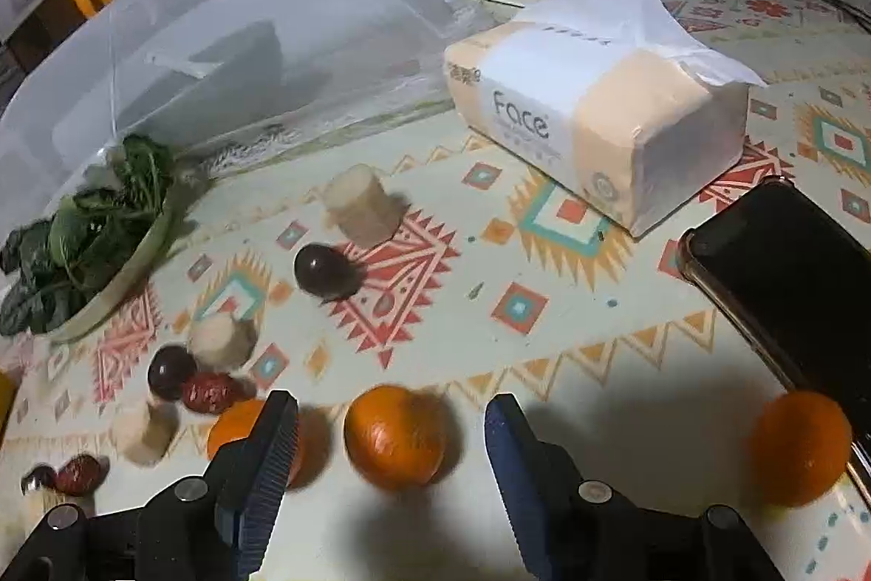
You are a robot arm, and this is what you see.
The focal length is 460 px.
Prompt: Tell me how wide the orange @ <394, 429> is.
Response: around 1.2in

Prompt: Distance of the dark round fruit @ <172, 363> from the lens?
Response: around 7.6in

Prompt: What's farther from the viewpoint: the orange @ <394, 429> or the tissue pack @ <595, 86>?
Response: the tissue pack

